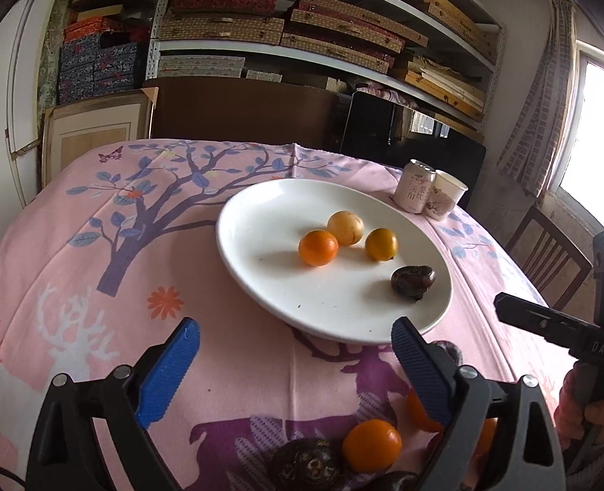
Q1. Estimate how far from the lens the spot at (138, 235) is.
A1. 0.230 meters

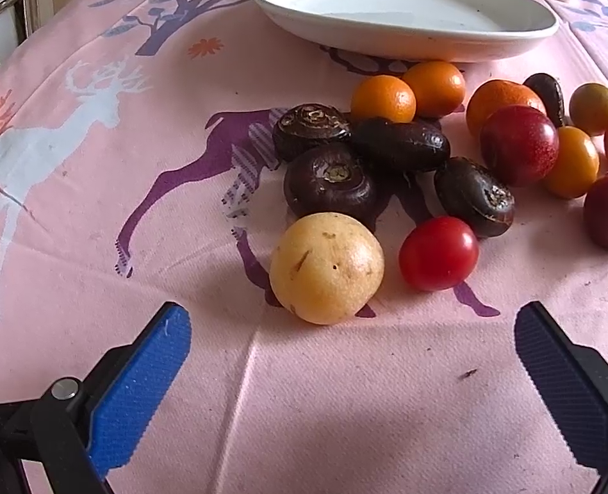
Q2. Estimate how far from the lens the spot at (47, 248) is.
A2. 0.182 meters

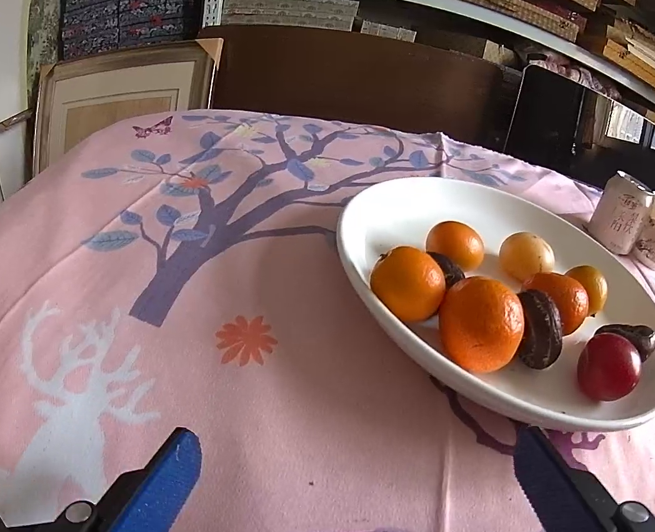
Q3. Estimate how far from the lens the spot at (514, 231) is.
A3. 0.316 meters

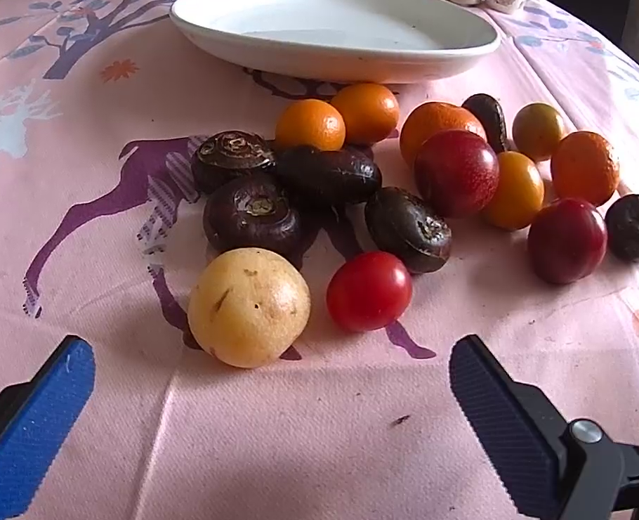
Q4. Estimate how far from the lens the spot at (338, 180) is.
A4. 0.185 meters

